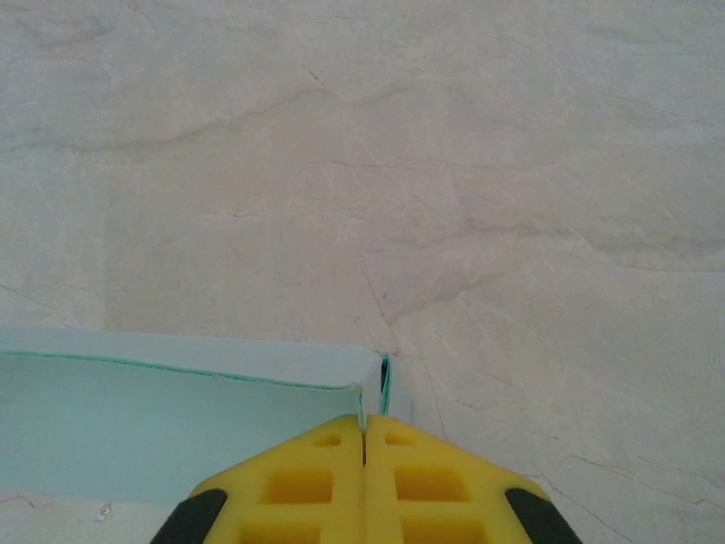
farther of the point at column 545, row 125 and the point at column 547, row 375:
point at column 545, row 125
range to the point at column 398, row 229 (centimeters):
24.9
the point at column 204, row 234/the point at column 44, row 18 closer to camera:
point at column 204, row 234
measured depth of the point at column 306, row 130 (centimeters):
28.7
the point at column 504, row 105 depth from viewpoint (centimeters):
27.2
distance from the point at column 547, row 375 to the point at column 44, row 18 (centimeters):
47.7
